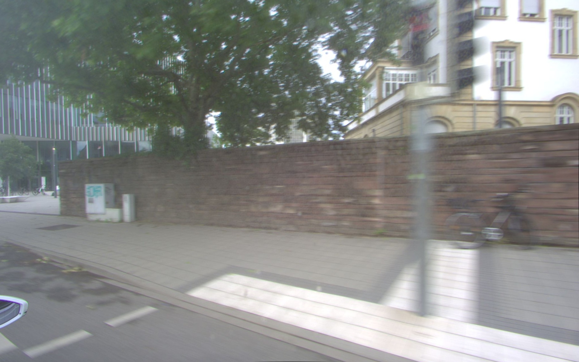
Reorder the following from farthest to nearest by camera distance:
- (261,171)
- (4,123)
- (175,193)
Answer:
1. (4,123)
2. (175,193)
3. (261,171)

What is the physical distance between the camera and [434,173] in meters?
3.26

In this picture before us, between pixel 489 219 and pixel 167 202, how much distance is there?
9211 millimetres

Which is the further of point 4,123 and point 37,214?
point 4,123

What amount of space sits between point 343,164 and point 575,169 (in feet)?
14.4

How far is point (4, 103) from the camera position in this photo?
40.8m

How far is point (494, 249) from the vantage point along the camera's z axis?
224 inches

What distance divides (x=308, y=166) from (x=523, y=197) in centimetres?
462

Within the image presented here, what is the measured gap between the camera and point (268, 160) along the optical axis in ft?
27.2

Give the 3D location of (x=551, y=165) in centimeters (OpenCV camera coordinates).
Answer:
(499, -39, 565)

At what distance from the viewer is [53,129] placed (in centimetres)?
4561

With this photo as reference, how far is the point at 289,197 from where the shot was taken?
8.02 meters

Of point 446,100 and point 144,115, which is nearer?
point 446,100

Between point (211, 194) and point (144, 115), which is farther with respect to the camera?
point (144, 115)

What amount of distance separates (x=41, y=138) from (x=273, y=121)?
52.6 meters

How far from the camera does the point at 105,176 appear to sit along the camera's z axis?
456 inches

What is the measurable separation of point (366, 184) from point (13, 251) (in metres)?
8.36

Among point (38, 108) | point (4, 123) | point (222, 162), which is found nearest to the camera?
point (222, 162)

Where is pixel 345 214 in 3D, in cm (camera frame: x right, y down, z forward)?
(137, 67, 734)

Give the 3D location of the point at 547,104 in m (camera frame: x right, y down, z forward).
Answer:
(16.57, -5.04, 19.02)

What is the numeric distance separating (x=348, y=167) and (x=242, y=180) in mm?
3179

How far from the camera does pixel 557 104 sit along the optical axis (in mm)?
19111

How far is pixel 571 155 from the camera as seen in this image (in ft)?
18.2
